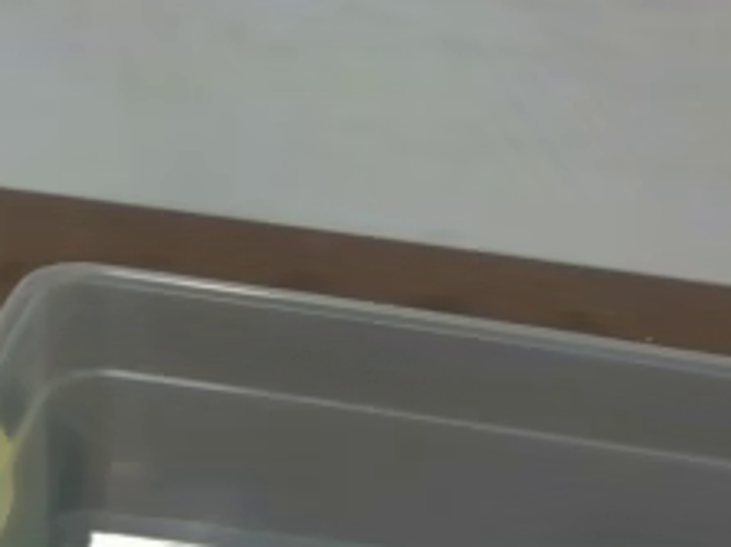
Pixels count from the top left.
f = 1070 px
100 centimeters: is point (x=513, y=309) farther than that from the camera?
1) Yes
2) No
2
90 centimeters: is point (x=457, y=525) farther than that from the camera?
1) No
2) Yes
1
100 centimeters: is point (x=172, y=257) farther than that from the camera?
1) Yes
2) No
2
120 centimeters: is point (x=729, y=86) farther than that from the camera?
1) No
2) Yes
1
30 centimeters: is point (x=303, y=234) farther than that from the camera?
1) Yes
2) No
1
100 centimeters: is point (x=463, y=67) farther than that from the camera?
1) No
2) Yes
1
